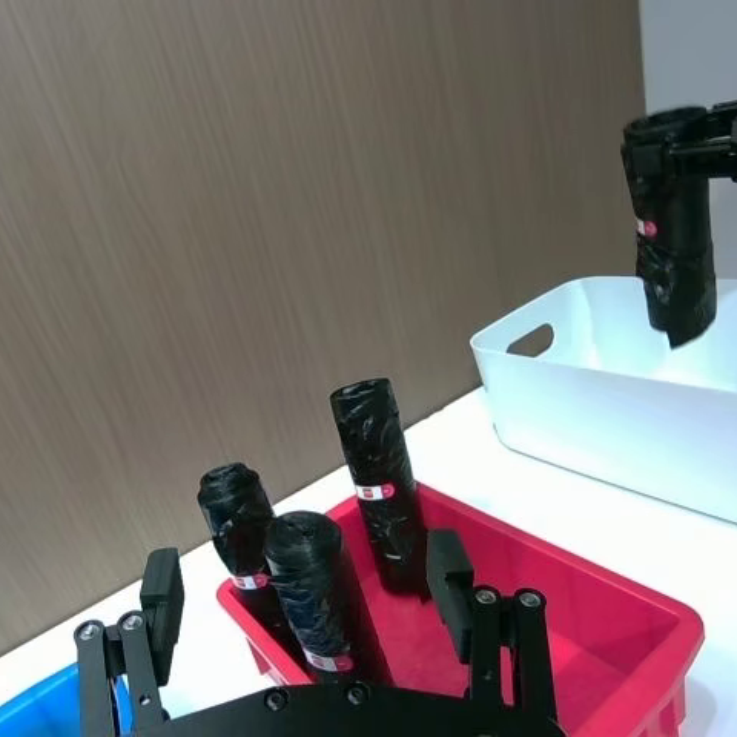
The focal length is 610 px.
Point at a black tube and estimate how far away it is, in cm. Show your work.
Location: (315, 582)
Edge pixels: (287, 616), (360, 591)
Size in the image = sqrt((360 - 287)^2 + (616 - 591)^2) = 77 px
Actual size ≈ 3.9 cm
Distance = focal length * actual size / size in the image = 610 * 3.9 / 77 = 30.9 cm
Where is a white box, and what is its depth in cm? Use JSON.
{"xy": [664, 423], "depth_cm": 43.3}
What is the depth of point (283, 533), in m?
0.299
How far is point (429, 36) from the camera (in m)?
0.620
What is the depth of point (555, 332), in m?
0.645
